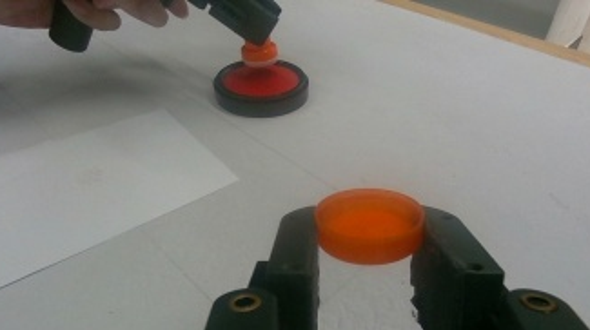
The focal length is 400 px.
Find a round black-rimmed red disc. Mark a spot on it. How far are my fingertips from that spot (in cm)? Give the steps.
Where the fingertips would meet: pixel (362, 240), depth ≈ 11.2 cm
Round black-rimmed red disc: pixel (258, 93), depth ≈ 27.4 cm
Forward = object depth - fingertip depth = 27.4 - 11.2 = 16.2 cm
Right of the fingertips ≈ -6.0 cm
Down from the fingertips ≈ -9.3 cm
Straight-line distance = sqrt(forward^2 + right^2 + down^2) = sqrt(16.2^2 + (-6.0)^2 + (-9.3)^2) = 19.6 cm
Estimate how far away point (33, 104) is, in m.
0.273
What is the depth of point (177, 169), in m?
0.230
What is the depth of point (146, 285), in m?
0.172
